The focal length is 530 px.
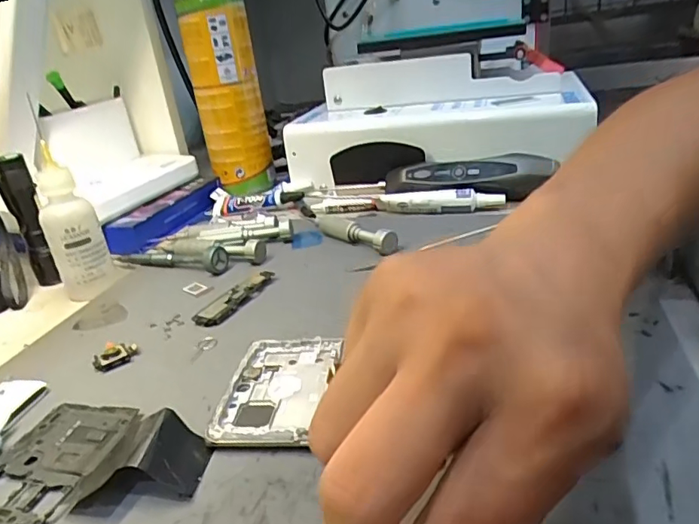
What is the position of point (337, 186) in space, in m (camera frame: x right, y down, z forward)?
(-0.011, -0.073, 0.515)

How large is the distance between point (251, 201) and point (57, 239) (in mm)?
185

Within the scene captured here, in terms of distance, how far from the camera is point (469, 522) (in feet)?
0.378

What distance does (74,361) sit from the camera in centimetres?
29.3

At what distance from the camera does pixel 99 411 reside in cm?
24.5

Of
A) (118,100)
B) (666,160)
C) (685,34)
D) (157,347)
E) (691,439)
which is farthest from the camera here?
(685,34)

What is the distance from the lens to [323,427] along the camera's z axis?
13.4cm

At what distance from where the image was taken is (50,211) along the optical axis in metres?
0.356

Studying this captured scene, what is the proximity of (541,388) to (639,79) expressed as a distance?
1.457m

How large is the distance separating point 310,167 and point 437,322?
0.416 metres

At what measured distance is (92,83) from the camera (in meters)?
0.583

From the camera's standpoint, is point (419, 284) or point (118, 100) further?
point (118, 100)

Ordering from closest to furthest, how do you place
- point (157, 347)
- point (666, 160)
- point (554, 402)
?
point (554, 402) → point (666, 160) → point (157, 347)

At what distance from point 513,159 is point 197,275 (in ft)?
0.878

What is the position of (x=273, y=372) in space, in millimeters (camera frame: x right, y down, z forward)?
(-37, 53, 256)

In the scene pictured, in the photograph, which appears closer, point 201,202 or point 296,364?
point 296,364

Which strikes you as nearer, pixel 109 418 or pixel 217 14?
pixel 109 418

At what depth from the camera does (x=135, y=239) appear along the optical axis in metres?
0.442

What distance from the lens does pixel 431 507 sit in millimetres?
121

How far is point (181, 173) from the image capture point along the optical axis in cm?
52.9

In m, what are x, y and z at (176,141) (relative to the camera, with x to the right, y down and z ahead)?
(-0.186, -0.129, 0.572)

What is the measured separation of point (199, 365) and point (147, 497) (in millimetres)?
86

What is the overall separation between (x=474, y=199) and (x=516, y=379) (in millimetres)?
333
